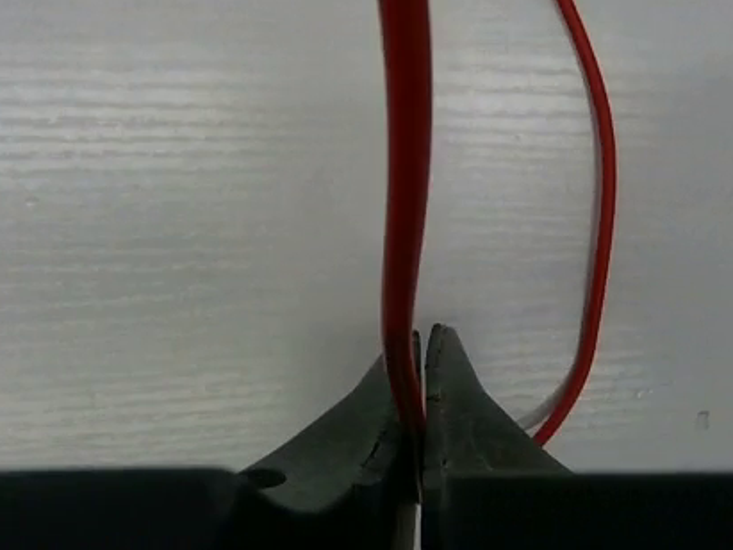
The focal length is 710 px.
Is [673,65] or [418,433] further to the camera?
[673,65]

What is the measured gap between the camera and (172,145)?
15.6cm

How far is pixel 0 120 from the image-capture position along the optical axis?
155mm

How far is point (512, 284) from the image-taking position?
16.2cm

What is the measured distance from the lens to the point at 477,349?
164mm

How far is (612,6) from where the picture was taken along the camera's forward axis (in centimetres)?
15.1

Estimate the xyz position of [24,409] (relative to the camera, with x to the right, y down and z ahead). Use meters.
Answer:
(-0.075, 0.030, 0.165)

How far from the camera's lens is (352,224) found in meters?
0.159

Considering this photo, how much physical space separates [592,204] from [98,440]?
124 millimetres

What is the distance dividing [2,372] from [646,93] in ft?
0.513

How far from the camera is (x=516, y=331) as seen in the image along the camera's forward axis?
16.4 centimetres

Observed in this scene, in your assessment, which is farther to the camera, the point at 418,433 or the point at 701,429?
the point at 701,429

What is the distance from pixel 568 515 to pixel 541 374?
0.452 feet

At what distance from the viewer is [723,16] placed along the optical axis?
0.152m

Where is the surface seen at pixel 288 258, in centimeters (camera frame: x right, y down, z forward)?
(-1.7, -0.4, 16.0)

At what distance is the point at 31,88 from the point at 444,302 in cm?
9.9

